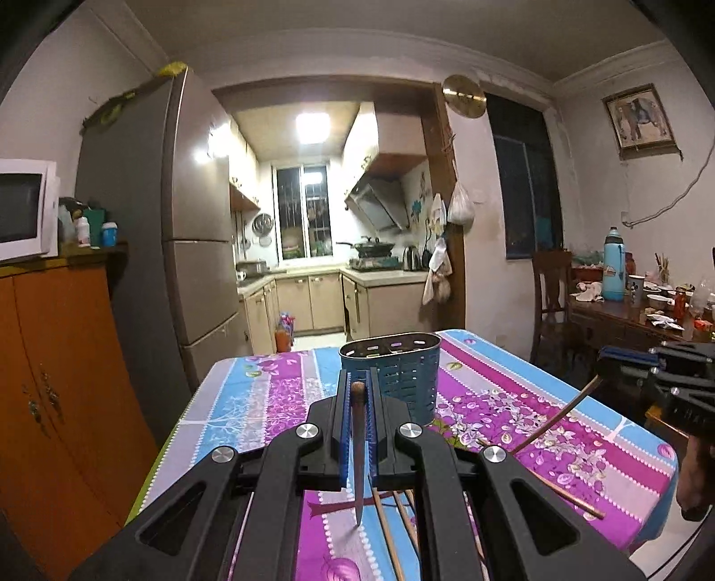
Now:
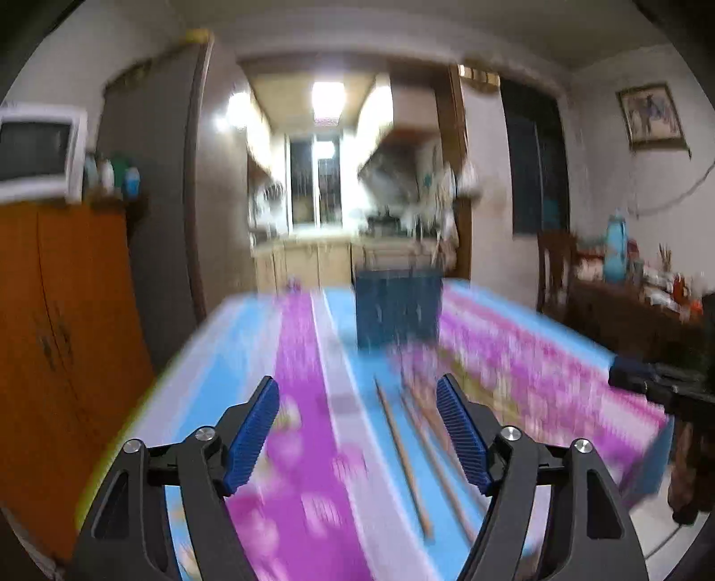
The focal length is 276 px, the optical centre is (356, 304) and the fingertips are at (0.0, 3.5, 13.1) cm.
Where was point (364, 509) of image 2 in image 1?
out of view
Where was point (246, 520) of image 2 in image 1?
out of view
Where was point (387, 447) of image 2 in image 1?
[382, 561]
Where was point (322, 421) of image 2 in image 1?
[315, 522]
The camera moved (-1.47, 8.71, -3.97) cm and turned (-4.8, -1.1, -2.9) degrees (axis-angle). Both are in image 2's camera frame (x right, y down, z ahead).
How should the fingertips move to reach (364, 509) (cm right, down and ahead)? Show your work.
In image 1: out of view, so can't triangulate
Depth by eye ≈ 17.6 cm
Right of the camera ≈ 0.7 cm
Down from the camera ≈ 16.4 cm
Offset = (right, down, depth) - fingertips = (0.7, 16.4, 17.6) - (0.0, 3.5, 13.1) = (0.7, 12.9, 4.5) cm
Between the fingers? no
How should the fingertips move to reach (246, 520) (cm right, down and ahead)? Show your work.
In image 1: out of view, so can't triangulate
Depth by eye ≈ 15.8 cm
Right of the camera ≈ -8.8 cm
Down from the camera ≈ 17.4 cm
Offset = (right, down, depth) - fingertips = (-8.8, 17.4, 15.8) - (0.0, 3.5, 13.1) = (-8.8, 13.9, 2.7) cm
Between the fingers? no
